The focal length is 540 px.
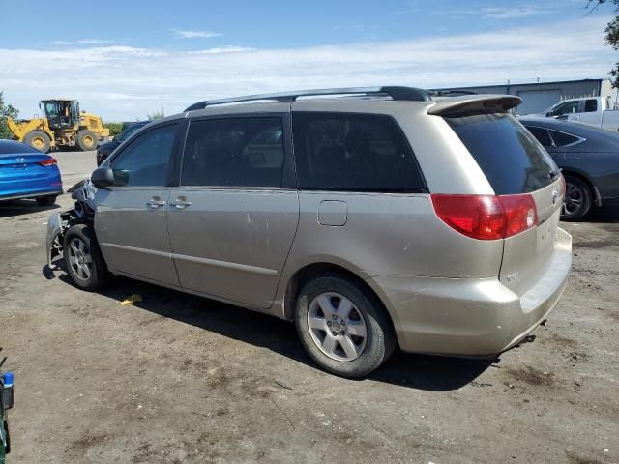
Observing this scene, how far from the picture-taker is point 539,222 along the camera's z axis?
11.0 ft

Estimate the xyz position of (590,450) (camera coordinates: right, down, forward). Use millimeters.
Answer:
(1467, 1144, 2840)

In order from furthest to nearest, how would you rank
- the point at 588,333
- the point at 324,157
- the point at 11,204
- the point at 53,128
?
the point at 53,128 → the point at 11,204 → the point at 588,333 → the point at 324,157

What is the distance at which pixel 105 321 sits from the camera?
15.9 ft

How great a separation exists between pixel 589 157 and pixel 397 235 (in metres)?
5.86

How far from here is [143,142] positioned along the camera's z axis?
15.9ft

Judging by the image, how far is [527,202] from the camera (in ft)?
10.5

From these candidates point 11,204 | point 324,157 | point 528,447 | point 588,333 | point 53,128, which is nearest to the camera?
point 528,447

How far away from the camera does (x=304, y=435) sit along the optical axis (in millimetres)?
3047

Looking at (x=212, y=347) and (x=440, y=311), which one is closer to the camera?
(x=440, y=311)

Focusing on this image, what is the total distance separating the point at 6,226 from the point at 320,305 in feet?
25.6

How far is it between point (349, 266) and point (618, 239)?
5.27 metres

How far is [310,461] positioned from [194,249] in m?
2.00

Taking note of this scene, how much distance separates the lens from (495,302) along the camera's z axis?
2988 millimetres

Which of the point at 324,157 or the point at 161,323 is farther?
the point at 161,323

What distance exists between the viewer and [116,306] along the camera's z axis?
205 inches

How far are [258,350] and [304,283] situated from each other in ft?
2.54

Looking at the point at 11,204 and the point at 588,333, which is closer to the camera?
the point at 588,333

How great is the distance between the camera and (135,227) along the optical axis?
4.74 metres

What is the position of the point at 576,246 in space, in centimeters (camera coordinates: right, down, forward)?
(333, 17, 677)

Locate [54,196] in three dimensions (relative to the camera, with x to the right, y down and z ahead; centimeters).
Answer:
(-516, -71, 1101)

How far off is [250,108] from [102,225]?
2.02 meters

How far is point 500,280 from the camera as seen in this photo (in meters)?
3.05
